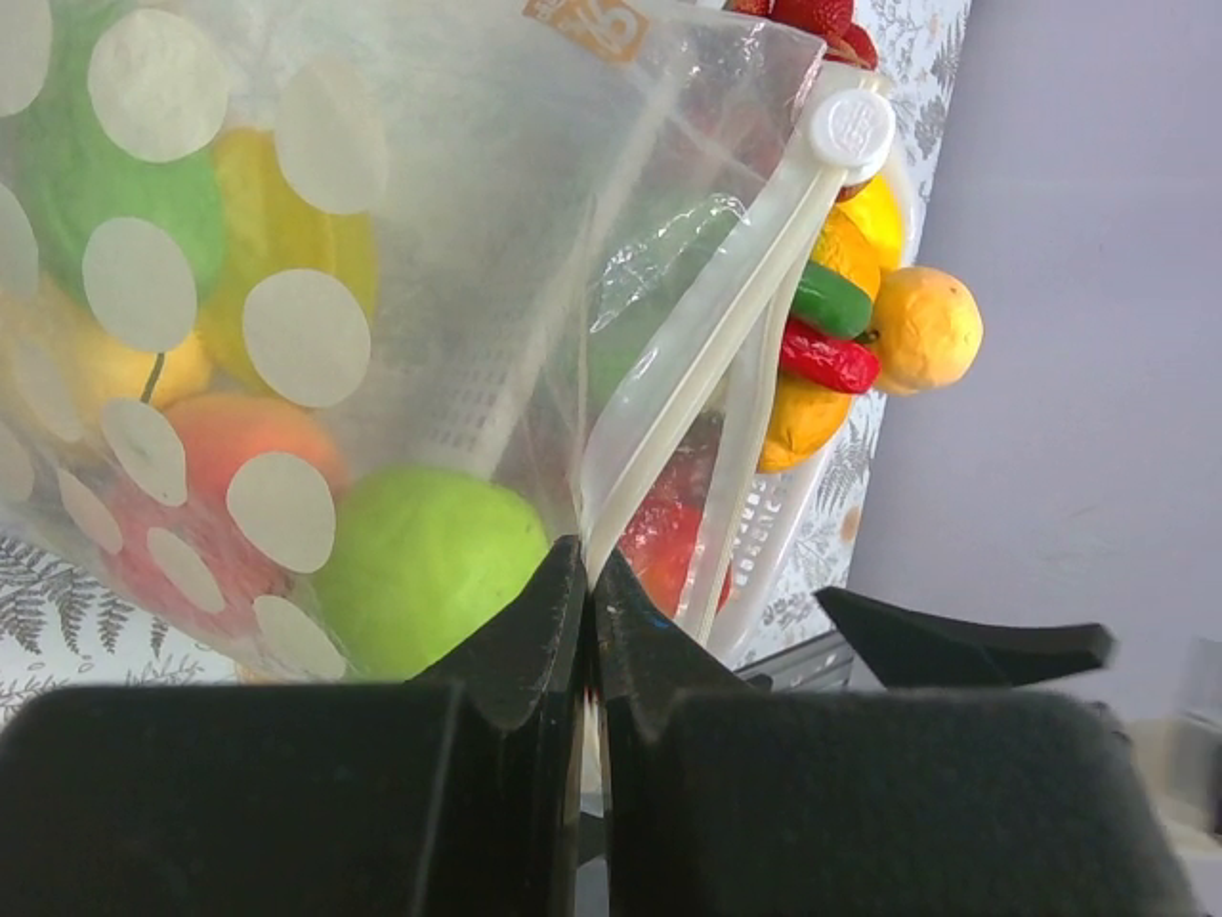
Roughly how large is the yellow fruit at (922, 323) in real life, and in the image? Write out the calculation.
True size ≈ 7.0 cm
Edge pixels: (912, 269), (935, 387)
Size in the image = √((935 - 912)² + (387 - 269)²) = 120 px
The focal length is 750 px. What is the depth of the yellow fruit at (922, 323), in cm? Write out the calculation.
Depth = focal length · true size / size in the image = 750 · 7.0 / 120 = 43.8 cm
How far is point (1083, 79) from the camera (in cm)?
69.3
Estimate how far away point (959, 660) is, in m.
0.336
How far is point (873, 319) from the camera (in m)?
0.436
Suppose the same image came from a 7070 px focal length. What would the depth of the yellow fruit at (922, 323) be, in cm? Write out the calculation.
Depth = focal length · true size / size in the image = 7070 · 7.0 / 120 = 412.4 cm
